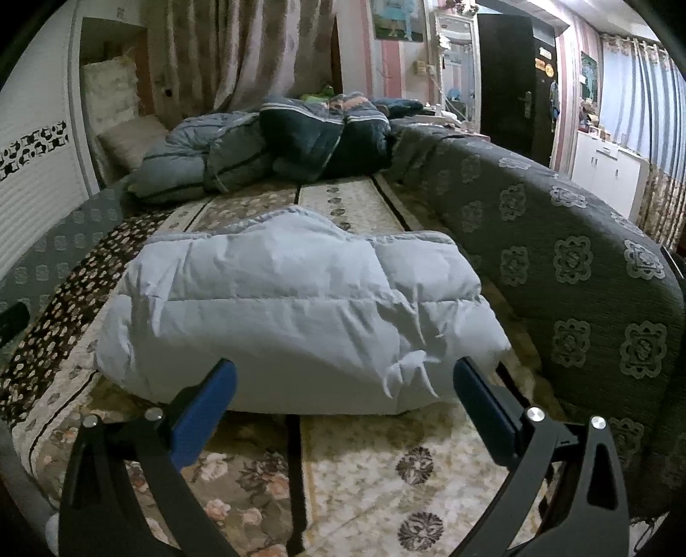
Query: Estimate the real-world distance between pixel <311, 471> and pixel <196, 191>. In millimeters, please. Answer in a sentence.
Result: A straight line from pixel <311, 471> to pixel <196, 191> would be 1262 millimeters long.
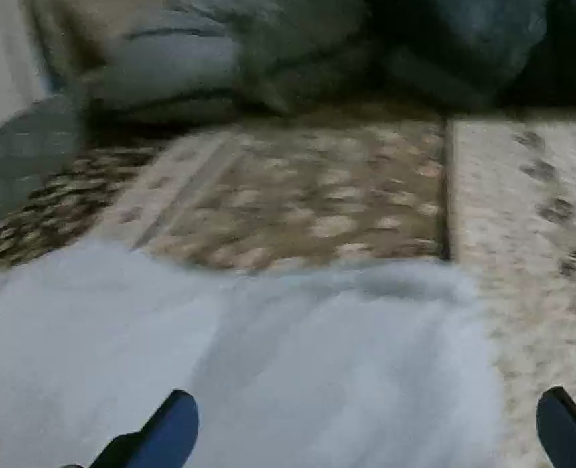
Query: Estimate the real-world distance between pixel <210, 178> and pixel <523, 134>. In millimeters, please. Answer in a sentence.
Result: A straight line from pixel <210, 178> to pixel <523, 134> would be 532 millimeters long.
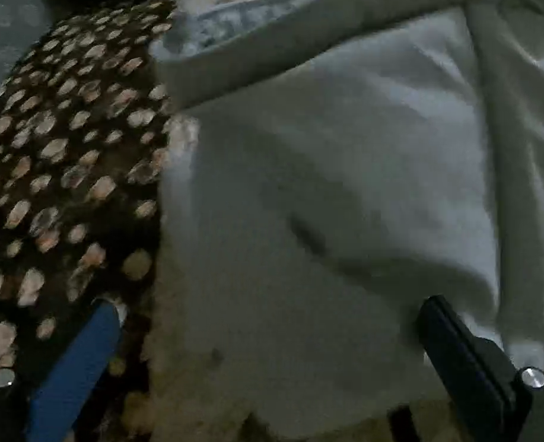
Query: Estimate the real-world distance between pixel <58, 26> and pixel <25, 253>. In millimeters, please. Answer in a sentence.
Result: A straight line from pixel <58, 26> to pixel <25, 253> would be 806 millimeters long.
